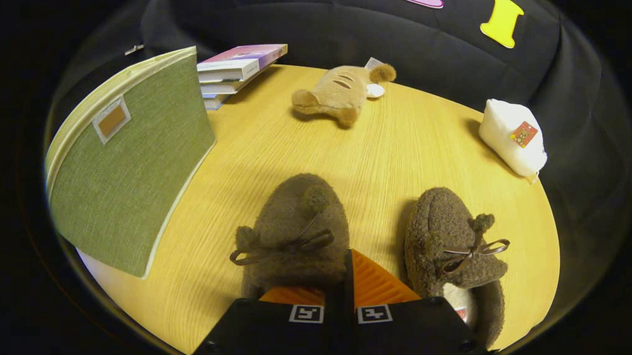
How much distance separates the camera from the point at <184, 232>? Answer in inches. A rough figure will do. 8 in
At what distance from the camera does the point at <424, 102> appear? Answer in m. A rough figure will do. 0.42 m
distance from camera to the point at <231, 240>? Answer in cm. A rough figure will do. 20 cm
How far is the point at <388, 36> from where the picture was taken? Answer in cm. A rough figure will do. 43 cm
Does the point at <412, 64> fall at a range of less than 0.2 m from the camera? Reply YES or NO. NO
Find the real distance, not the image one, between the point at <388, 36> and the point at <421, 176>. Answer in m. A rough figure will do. 0.51 m
